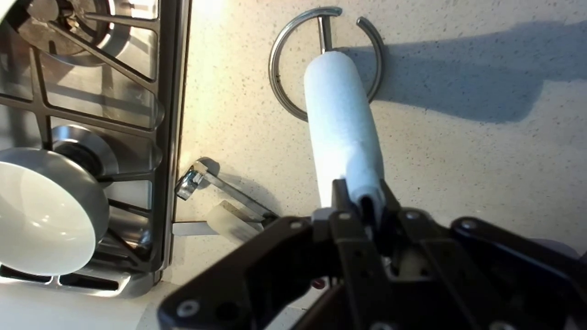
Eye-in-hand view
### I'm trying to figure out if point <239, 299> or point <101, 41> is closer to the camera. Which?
point <239, 299>

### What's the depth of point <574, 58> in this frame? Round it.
0.39 metres

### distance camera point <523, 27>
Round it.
0.38 metres

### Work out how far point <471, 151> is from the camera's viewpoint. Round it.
0.46 metres

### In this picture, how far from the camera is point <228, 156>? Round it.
0.48 metres

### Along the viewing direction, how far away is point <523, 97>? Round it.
0.42 metres

